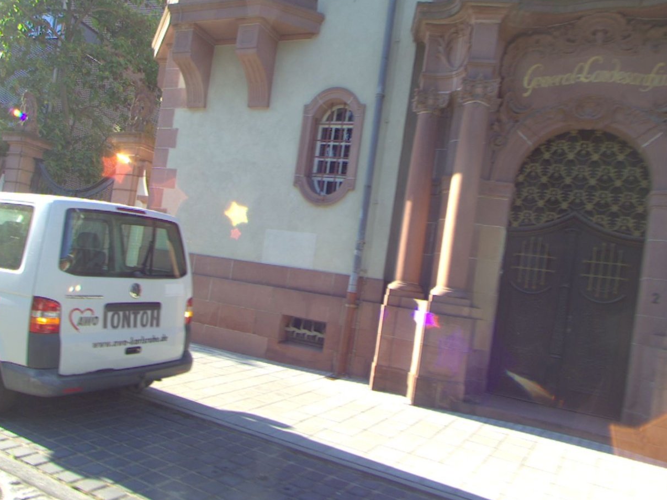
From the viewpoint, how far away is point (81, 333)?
4509 mm

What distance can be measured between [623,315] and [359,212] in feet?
12.6

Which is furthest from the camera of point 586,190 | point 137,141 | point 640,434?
point 137,141

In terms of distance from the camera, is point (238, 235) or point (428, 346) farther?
point (238, 235)

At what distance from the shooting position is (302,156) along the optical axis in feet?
29.4

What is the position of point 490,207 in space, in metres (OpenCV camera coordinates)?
(2.15, -0.56, 7.66)

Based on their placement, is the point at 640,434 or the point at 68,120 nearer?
the point at 640,434

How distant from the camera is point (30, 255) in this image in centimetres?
439

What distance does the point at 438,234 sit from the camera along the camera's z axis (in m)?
7.69

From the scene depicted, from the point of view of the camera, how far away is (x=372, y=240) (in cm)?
832

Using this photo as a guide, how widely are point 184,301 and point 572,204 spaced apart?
5372 mm

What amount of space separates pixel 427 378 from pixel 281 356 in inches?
106

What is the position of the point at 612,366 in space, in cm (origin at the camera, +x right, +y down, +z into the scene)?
(364, 148, 725)

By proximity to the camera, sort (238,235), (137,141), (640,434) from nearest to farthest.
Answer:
1. (640,434)
2. (238,235)
3. (137,141)

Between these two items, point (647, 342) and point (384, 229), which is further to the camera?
point (384, 229)

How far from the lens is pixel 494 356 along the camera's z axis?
7827 millimetres

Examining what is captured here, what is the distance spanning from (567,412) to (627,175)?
3.12 meters

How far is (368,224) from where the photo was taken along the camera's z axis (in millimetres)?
8365

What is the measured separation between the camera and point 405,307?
7.50m

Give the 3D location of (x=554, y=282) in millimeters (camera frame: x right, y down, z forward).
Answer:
(3045, 441, 7673)

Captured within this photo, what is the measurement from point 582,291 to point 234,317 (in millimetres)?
5269

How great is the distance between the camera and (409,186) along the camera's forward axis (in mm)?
7779

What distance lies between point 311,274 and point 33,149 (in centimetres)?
1025
